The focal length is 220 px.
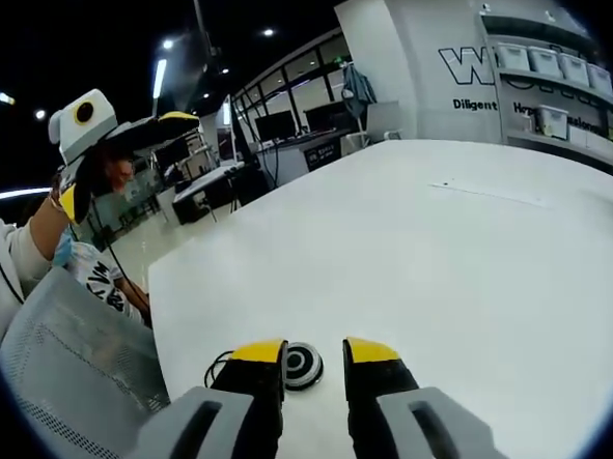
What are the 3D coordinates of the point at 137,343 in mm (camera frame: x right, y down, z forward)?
(-244, 160, 214)

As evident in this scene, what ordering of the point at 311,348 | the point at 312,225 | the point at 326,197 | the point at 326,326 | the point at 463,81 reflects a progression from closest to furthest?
the point at 311,348 → the point at 326,326 → the point at 312,225 → the point at 326,197 → the point at 463,81

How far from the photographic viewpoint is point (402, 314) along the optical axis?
18.5cm

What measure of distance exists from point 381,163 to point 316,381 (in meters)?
0.661

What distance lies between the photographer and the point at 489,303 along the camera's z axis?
0.152 metres

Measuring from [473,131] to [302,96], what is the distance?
3607 mm

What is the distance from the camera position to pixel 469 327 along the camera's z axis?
0.142 meters

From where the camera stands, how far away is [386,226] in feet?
1.087

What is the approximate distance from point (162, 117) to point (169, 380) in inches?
11.23

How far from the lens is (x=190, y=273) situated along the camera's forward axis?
1.239ft

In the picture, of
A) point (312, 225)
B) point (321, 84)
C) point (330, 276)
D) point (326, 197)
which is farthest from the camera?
point (321, 84)

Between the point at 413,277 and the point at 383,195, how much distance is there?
9.96 inches

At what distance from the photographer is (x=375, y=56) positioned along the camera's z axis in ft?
5.892

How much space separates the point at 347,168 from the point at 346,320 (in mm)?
596

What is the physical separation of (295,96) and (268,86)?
2.722 feet

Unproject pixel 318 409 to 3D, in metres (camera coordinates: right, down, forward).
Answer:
(0.009, 0.138, 0.127)

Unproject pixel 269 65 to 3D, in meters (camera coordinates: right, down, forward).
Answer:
(-0.732, -3.220, 3.396)

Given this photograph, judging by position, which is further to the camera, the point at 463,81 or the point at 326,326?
the point at 463,81

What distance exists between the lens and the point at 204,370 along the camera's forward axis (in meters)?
0.180

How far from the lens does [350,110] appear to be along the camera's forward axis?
223.3 centimetres

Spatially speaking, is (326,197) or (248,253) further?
(326,197)

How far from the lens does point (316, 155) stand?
220.4cm

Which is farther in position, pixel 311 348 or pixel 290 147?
pixel 290 147
